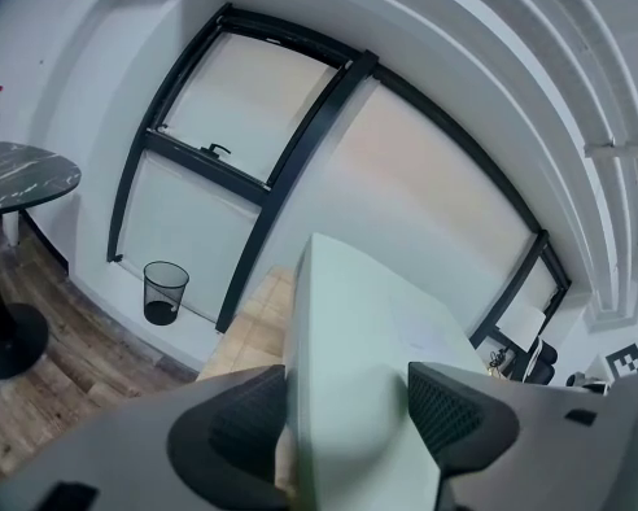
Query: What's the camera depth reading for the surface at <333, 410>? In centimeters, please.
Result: roughly 7cm
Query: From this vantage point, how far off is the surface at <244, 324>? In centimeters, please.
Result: roughly 32cm
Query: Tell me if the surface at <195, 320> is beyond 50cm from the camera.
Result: yes
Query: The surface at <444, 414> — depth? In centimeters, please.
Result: roughly 5cm
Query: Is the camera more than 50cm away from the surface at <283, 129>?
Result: yes
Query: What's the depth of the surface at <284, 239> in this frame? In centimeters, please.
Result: roughly 98cm
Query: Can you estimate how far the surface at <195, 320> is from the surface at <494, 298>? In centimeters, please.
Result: roughly 200cm
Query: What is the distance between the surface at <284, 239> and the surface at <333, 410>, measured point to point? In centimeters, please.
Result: roughly 94cm
